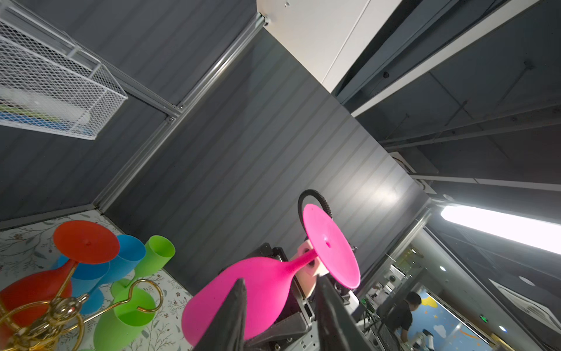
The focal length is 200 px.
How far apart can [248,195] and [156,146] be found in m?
0.411

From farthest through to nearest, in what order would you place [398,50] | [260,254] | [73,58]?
[398,50] > [73,58] > [260,254]

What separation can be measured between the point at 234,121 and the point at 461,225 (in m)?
0.908

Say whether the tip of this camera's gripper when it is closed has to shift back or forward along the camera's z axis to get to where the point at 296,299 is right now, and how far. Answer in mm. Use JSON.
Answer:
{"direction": "forward", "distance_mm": 155}

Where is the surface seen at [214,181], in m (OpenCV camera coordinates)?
(-0.274, 0.021, 0.809)

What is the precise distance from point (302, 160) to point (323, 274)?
611 millimetres

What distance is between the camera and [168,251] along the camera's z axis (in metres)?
0.611

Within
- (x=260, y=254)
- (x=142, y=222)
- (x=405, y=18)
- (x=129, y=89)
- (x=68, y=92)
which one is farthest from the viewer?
(x=405, y=18)

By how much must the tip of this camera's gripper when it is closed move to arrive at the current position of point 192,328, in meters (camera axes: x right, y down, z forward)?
(-0.086, 0.089, 0.099)

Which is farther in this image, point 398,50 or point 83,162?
point 398,50

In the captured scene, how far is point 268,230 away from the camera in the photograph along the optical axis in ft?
2.709

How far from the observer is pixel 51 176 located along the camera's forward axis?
0.537 metres

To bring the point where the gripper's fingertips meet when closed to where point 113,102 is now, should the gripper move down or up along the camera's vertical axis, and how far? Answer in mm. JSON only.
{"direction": "up", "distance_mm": 180}

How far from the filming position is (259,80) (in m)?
0.804

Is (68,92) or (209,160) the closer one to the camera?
(68,92)

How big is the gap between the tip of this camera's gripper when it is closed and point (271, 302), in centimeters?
10.7

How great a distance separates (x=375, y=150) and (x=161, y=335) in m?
0.951

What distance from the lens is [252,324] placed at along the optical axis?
0.182m

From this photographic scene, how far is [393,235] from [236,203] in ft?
2.248

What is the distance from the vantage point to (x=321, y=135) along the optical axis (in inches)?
32.26

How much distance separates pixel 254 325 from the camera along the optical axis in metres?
0.183

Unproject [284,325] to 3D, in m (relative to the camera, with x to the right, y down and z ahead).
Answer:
(0.004, 0.158, 0.222)

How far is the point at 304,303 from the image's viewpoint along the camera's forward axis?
0.839ft

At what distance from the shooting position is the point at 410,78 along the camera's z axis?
187.7cm

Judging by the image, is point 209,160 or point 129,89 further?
point 209,160

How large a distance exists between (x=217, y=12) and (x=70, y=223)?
24.72 inches

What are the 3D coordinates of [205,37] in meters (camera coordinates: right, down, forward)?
(-0.244, -0.416, 0.634)
